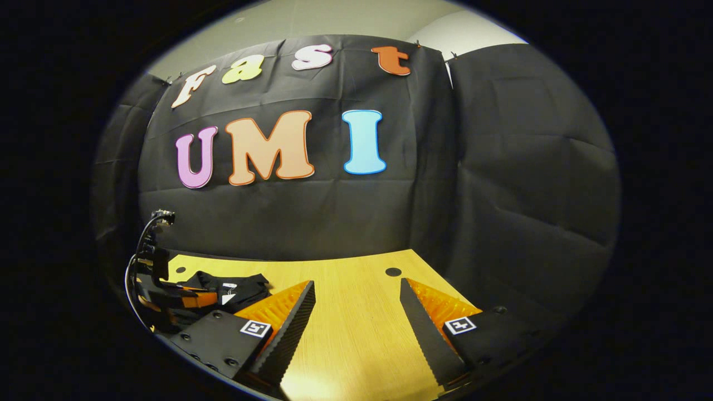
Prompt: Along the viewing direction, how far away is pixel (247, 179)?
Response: The depth is 612 millimetres.

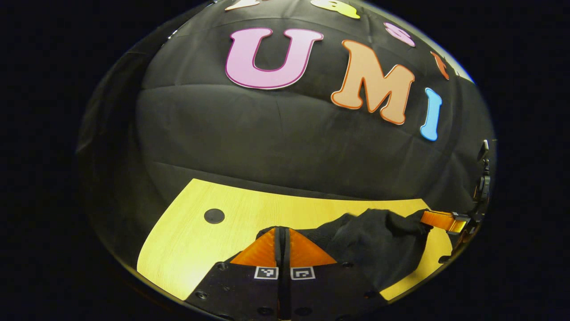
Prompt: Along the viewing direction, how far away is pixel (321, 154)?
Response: The depth is 446 millimetres.

